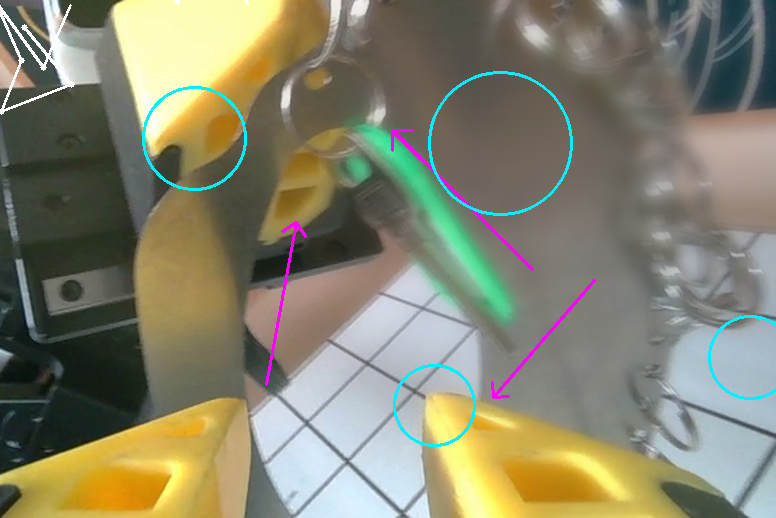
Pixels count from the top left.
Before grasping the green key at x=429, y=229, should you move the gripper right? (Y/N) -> Y.
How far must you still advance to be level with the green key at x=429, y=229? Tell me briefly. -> Still 0.9 inches.
